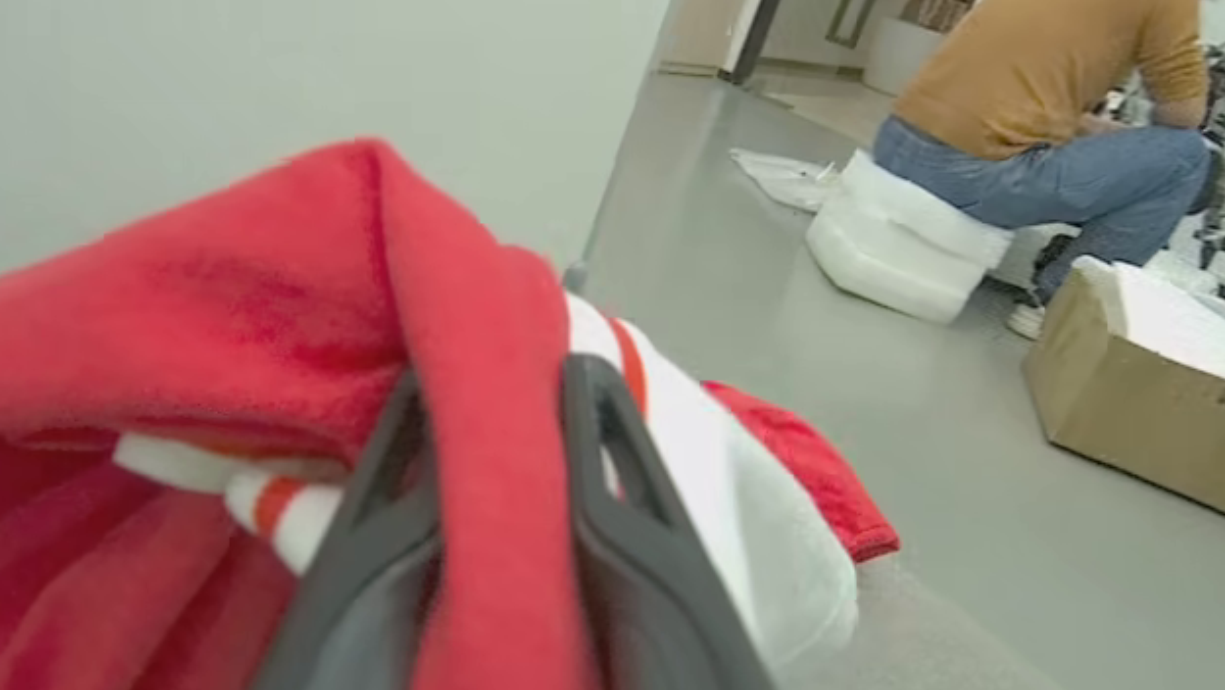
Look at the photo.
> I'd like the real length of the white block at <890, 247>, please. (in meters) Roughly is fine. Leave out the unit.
0.39
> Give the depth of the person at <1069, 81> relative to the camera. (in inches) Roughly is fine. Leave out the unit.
76
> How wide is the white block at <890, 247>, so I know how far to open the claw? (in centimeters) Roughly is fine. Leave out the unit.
27
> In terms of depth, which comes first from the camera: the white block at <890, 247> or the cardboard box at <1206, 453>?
cardboard box
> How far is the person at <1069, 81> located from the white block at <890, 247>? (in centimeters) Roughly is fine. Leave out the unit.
48
